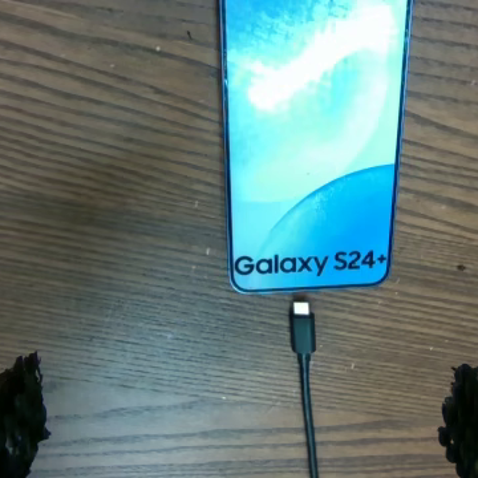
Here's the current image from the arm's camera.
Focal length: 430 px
Question: How much left-right adjustment before the fingers are lined up with the phone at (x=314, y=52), in inches? Answer in a sentence.
Answer: In the left-right direction, the phone is displaced from the claw by 1.0 inches right.

Question: In the approach direction, what's the distance between the fingertips and the phone, in inches? Answer in a sentence.
Answer: The forward distance from the fingertips along the gripper's axis to the phone is 4.6 inches.

Question: Vertical offset of the phone w.r.t. gripper axis, end-effector frame. [inches] Answer in a sentence.
Answer: In the tool frame, the phone's up/down displacement from the approach line is 2.5 inches up.

